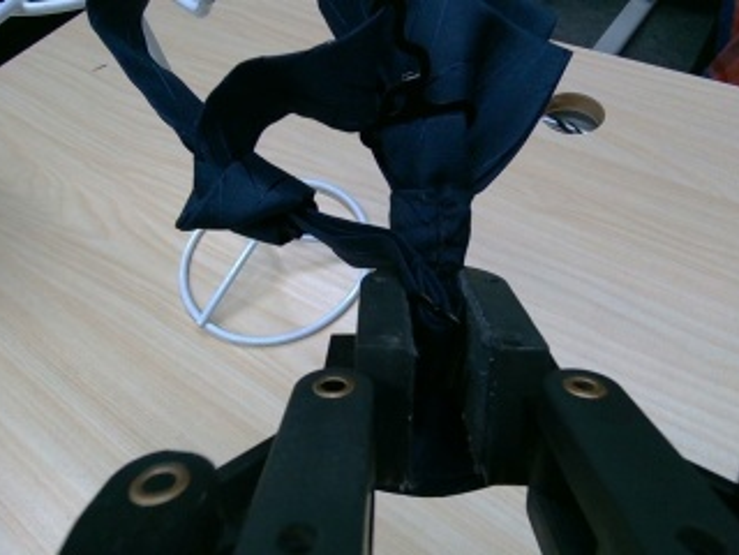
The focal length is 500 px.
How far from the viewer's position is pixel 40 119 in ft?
1.558

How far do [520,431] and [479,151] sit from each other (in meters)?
0.051

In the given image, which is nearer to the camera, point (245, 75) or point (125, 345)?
point (245, 75)

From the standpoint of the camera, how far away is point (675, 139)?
0.353 meters

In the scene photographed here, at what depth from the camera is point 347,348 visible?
0.090 m

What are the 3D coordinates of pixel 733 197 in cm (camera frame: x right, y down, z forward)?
(23.9, -5.2, 32.0)

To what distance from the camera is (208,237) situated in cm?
36.7

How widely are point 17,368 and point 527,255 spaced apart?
339 millimetres

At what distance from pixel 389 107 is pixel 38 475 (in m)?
0.311

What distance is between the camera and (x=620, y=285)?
0.298 meters

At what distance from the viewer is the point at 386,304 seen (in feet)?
0.292

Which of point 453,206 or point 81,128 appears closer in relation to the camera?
point 453,206

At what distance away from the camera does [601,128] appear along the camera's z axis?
36.8cm

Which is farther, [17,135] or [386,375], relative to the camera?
[17,135]

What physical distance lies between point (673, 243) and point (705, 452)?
0.128 m

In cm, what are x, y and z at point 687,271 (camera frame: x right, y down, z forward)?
(19.3, -0.4, 29.6)

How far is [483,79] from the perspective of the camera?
0.303 ft

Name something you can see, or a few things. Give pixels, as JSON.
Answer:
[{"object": "looped navy fabric band", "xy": [359, 139]}]
